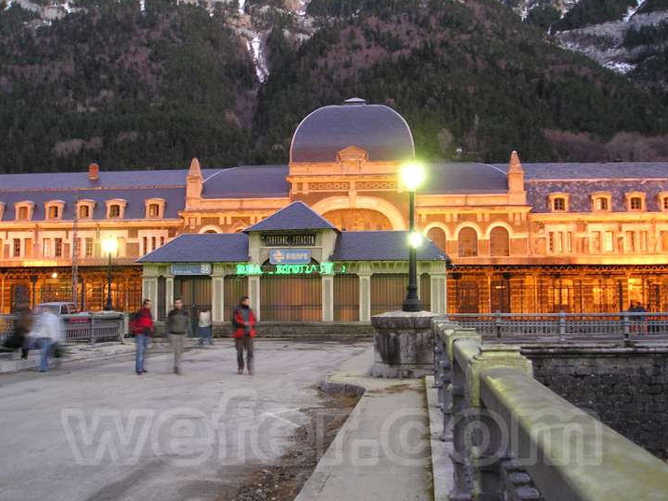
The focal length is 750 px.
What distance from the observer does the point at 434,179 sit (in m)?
59.5

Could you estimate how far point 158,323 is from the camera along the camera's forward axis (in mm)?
39424

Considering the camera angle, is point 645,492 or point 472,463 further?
point 472,463

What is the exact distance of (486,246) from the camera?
180 ft

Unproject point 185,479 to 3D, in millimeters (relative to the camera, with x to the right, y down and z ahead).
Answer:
(-1518, 2351, 7631)

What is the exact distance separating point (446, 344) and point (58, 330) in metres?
13.5

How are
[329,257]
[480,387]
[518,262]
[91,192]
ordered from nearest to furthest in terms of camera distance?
[480,387], [329,257], [518,262], [91,192]

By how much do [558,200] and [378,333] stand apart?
44.5 meters

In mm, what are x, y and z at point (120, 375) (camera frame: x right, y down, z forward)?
(-5029, 2938, 17508)

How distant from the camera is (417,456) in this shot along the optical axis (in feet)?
27.6

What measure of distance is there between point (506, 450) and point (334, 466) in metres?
4.11

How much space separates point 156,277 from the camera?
40.8 meters

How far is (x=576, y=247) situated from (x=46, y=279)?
39845 millimetres

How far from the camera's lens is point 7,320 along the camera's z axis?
77.8 ft

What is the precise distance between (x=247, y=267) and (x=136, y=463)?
31966mm

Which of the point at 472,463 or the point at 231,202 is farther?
the point at 231,202

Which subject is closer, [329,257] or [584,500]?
[584,500]

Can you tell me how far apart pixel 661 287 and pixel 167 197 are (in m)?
38.1

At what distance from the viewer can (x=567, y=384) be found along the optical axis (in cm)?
2425

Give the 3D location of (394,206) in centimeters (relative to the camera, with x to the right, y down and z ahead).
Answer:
(434, -320, 5366)

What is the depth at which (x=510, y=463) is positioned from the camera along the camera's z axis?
358 cm

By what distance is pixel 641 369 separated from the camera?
24162 mm

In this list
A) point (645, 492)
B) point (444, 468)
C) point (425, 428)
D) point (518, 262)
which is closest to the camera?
point (645, 492)
